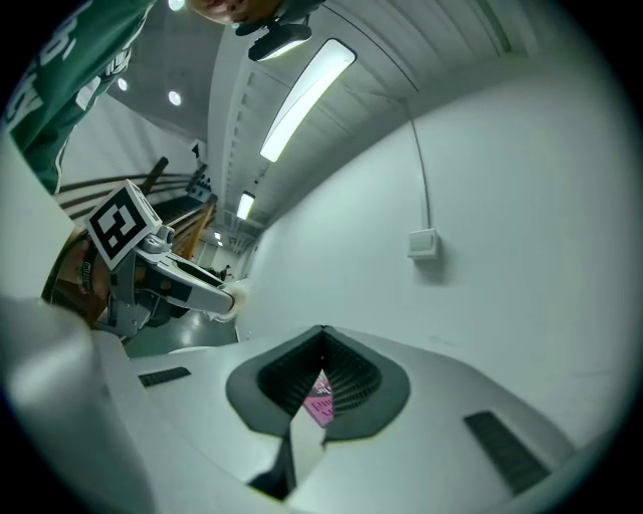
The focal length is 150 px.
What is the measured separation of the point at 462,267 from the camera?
0.311 metres

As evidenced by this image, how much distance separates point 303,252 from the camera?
1.147 metres

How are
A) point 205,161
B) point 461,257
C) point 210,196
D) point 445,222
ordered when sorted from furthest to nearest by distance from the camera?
point 205,161 > point 210,196 > point 445,222 > point 461,257

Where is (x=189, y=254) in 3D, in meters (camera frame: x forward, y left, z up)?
(2.135, 2.312, -0.011)

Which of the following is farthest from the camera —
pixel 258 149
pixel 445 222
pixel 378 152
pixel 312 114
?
pixel 258 149

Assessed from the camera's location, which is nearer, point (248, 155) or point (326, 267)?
point (326, 267)

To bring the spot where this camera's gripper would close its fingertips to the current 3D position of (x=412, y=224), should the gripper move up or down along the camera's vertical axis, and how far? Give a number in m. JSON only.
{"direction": "up", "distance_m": 0.157}

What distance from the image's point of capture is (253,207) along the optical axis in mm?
3119

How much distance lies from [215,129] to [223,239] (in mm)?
3375

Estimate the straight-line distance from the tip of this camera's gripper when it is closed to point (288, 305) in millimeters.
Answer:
1012

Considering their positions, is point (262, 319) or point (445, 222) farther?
point (262, 319)

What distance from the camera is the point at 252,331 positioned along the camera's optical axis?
1554mm

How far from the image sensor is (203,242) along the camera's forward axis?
372.9 cm

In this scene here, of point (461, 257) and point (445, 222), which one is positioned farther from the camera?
point (445, 222)

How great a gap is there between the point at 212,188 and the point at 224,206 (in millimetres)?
787

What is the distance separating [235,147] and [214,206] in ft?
5.600

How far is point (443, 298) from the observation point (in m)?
0.327

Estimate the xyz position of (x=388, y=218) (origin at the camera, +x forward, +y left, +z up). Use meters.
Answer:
(0.587, -0.272, 0.147)

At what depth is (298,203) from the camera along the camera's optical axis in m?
1.813

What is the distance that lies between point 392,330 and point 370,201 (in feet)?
1.935

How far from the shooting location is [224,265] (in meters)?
4.015

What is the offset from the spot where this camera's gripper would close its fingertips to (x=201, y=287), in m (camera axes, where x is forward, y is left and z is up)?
(0.027, 0.121, 0.017)

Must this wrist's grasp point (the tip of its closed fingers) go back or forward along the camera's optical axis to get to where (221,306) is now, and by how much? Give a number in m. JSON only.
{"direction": "forward", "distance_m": 0.041}

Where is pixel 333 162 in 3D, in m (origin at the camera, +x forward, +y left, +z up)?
(1.395, -0.108, 0.931)

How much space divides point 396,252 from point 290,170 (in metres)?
1.877

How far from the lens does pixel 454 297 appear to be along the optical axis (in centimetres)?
30.4

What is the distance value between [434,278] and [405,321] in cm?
15.0
